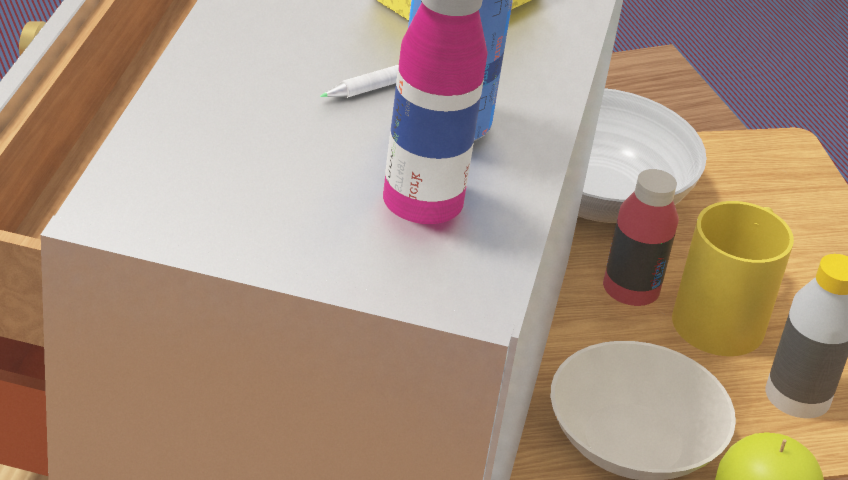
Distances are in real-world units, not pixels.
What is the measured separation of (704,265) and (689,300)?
0.128ft

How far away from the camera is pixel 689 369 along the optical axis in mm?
1285

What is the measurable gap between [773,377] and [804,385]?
2.8 cm

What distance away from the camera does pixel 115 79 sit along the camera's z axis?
45.29 inches

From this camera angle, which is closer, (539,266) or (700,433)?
(539,266)

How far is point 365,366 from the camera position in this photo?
0.88 metres

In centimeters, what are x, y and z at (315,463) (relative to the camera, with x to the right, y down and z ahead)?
(-5.7, 11.7, 92.8)

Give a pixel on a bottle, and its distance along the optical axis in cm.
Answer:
(813, 344), 126.4 cm

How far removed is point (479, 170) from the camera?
0.96 meters

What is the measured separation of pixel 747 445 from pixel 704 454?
0.05m

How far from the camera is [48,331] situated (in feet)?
3.00

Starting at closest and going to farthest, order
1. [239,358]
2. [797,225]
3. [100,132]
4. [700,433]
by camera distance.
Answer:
[239,358] → [100,132] → [700,433] → [797,225]

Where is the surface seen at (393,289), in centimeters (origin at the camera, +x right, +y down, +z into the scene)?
(-1.5, 2.4, 87.3)

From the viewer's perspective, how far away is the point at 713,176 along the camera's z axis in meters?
1.53

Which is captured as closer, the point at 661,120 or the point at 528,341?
the point at 528,341

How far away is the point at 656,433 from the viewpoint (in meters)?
1.27

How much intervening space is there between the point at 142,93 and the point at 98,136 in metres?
0.14

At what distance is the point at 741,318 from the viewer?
4.356ft
